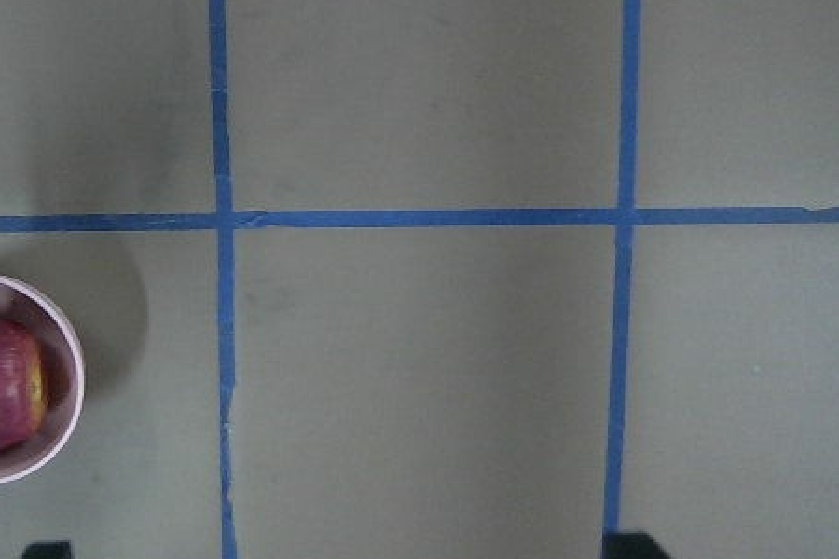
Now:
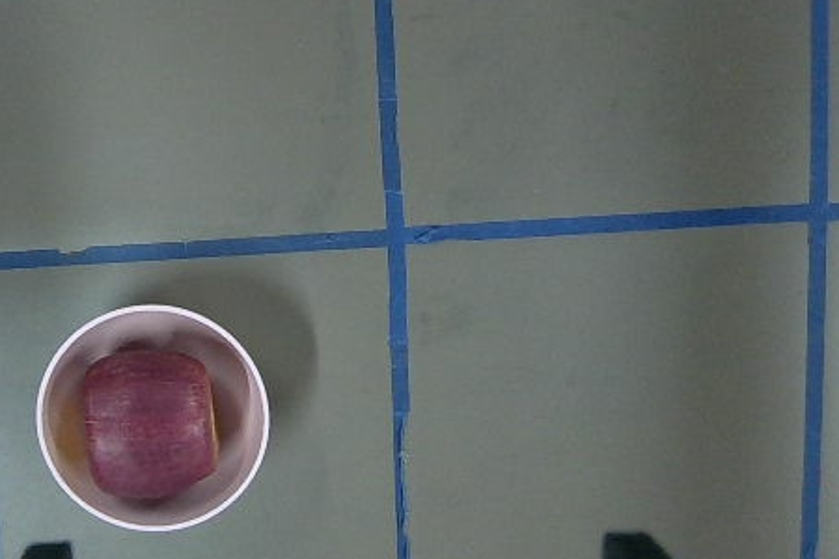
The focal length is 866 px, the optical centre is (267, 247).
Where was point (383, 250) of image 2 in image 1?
[212, 232]
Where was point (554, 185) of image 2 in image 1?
[375, 178]
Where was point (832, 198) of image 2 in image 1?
[638, 203]
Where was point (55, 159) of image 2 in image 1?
out of view
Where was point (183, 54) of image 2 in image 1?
[26, 38]
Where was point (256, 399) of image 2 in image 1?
[78, 367]
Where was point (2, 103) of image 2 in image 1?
out of view
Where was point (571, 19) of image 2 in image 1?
[395, 21]
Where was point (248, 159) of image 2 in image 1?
[87, 140]
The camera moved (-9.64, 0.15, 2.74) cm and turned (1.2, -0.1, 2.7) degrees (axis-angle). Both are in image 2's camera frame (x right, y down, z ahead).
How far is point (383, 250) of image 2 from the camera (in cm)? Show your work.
Match in image 1: (212, 232)
Lens distortion: small
With the camera's turn undone = (212, 232) rotated by (-1.2, 0.1, -2.7) degrees = (213, 253)
Parallax in x = 213 - 383 = -170 px
Pixels from centre = 213 - 267 = -54 px
Depth = (focal length × move right - pixels from centre × move ahead) / parallax = (866 × (-9.64) - (-54) × 2.74) / (-170) = (-8348.24 - (-147.96)) / (-170) = -8200.28 / (-170) = 48.2 cm
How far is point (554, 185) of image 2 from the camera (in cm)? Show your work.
Match in image 1: (375, 178)
Lens distortion: small
With the camera's turn undone = (375, 178) rotated by (-1.2, 0.1, -2.7) degrees = (373, 191)
Parallax in x = 373 - 554 = -181 px
Pixels from centre = 373 - 267 = 106 px
Depth = (focal length × move right - pixels from centre × move ahead) / parallax = (866 × (-9.64) - 106 × 2.74) / (-181) = (-8348.24 - 290.44) / (-181) = -8638.68 / (-181) = 47.7 cm
